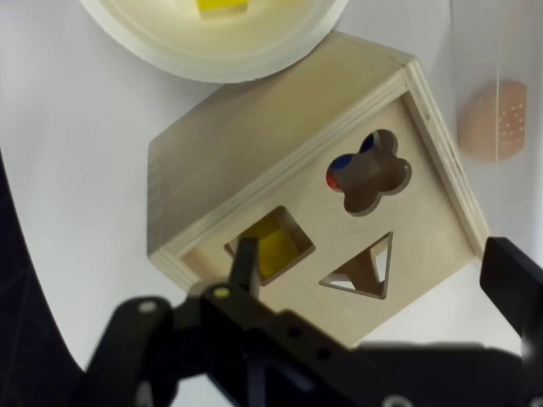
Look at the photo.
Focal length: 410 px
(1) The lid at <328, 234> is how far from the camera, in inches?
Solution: Roughly 7.7 in.
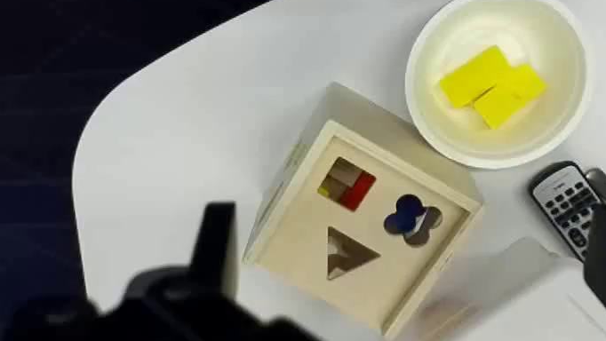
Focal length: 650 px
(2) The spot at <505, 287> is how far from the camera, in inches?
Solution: Roughly 22.4 in.
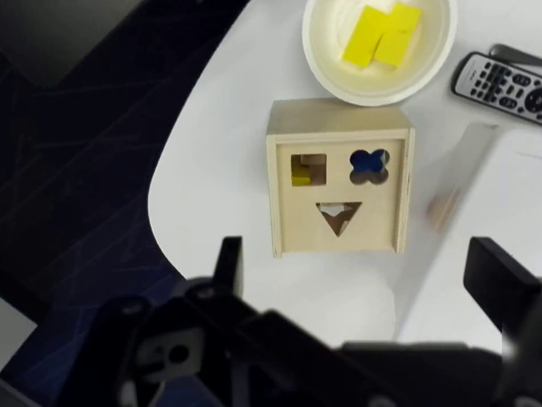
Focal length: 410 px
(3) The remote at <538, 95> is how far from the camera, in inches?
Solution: Roughly 17.4 in.
